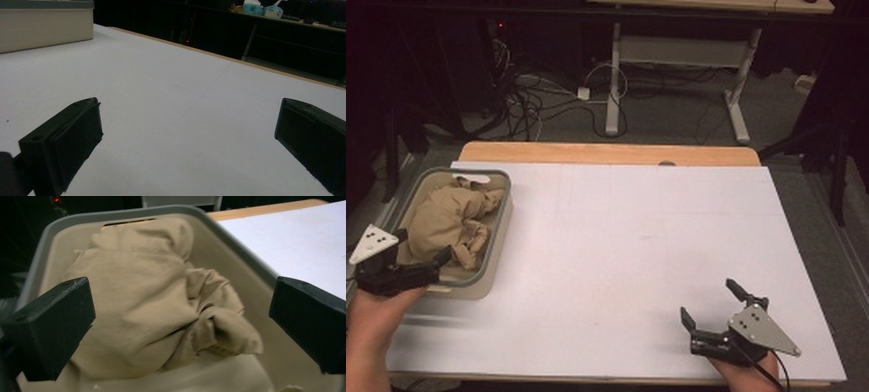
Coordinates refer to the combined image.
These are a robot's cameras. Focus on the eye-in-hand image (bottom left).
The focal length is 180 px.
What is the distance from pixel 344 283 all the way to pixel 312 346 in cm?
31.6

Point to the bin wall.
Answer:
[240, 257]

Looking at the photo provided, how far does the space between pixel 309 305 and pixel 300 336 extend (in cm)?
1.5

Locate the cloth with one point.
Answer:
(150, 306)

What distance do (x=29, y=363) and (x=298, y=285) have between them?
10.5 centimetres

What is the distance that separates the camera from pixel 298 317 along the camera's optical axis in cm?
7.6

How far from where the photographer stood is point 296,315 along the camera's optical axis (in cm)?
7.6

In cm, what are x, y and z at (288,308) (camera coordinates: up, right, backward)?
(-0.7, 5.3, -8.0)

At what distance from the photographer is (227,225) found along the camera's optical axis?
0.452 m

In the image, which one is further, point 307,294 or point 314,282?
point 314,282

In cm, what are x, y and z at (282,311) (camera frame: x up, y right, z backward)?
(-0.9, 5.3, -8.3)

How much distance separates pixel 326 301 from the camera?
2.61 inches

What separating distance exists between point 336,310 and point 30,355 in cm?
10.2

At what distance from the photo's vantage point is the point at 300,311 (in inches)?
2.94

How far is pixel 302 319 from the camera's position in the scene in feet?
0.243

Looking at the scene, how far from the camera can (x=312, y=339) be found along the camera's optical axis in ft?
0.233

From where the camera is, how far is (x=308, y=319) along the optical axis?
0.071m
